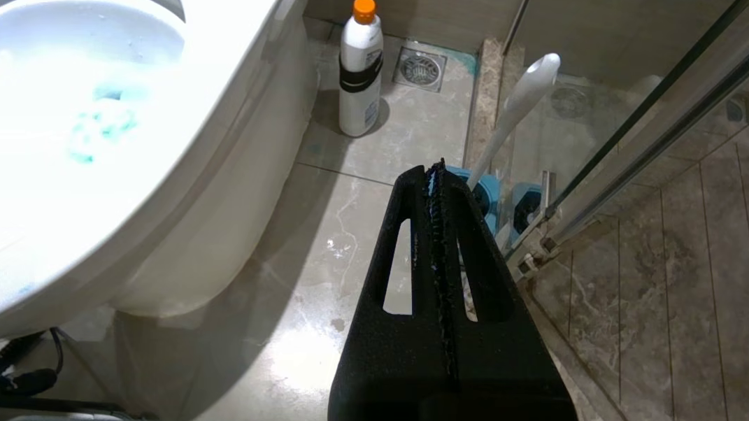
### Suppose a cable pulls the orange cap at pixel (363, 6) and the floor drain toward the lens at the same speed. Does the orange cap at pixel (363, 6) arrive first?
yes

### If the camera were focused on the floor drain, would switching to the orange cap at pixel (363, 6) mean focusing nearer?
yes

